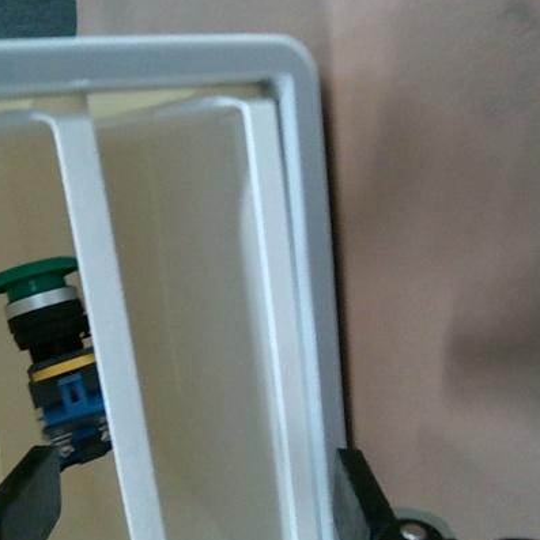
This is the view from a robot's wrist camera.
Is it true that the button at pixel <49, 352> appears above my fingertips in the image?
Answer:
yes
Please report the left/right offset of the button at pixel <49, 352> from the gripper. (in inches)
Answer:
2 in to the left
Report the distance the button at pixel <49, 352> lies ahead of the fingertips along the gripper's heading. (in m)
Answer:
0.03 m
